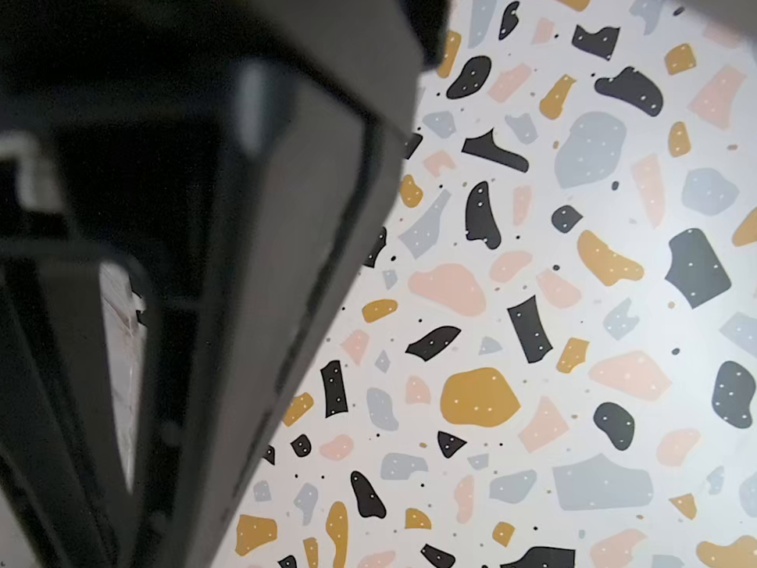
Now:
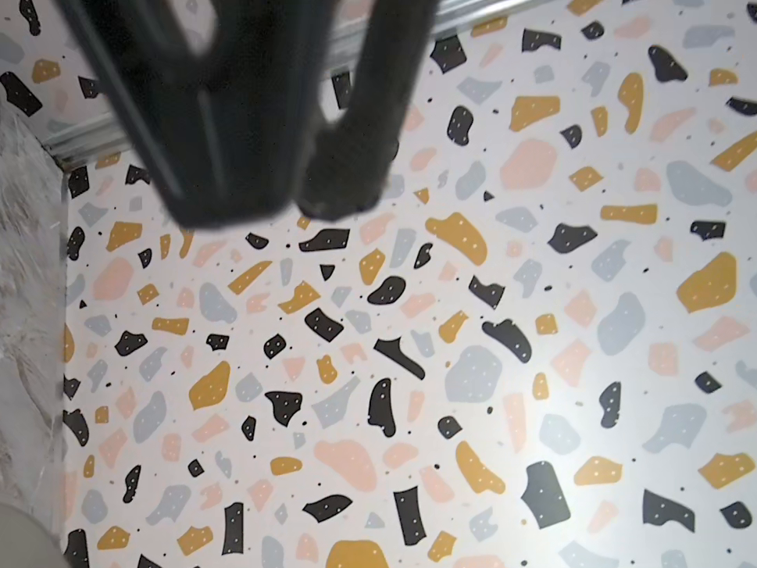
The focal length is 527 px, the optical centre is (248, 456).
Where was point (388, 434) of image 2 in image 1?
[493, 245]
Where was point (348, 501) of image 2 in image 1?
[456, 331]
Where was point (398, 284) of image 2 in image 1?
[481, 65]
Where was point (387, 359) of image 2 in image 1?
[480, 159]
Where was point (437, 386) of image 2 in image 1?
[546, 174]
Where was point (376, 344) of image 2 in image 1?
[465, 146]
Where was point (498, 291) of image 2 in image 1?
[611, 35]
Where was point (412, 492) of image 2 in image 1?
[529, 304]
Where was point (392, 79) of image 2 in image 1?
moved
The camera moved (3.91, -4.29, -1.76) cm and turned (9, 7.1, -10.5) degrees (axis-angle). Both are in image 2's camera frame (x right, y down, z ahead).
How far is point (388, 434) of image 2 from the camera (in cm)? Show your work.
In image 1: (493, 245)
Lens distortion: small, but non-square pixels can throw off triangulation
Estimated depth ~ 55.4 cm
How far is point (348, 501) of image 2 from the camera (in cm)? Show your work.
In image 1: (456, 331)
Lens distortion: small, but non-square pixels can throw off triangulation
Estimated depth ~ 54.9 cm
